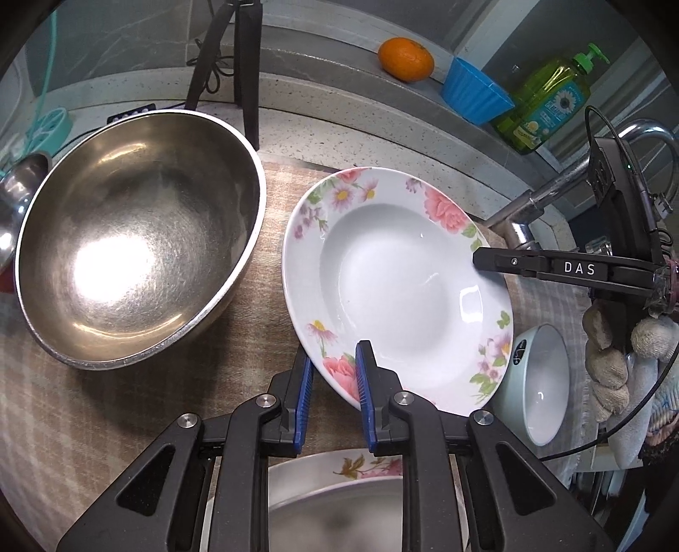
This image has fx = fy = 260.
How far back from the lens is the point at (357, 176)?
6.6in
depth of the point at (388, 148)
12.8in
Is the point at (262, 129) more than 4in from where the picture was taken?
yes
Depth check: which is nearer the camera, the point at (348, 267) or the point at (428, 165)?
the point at (348, 267)
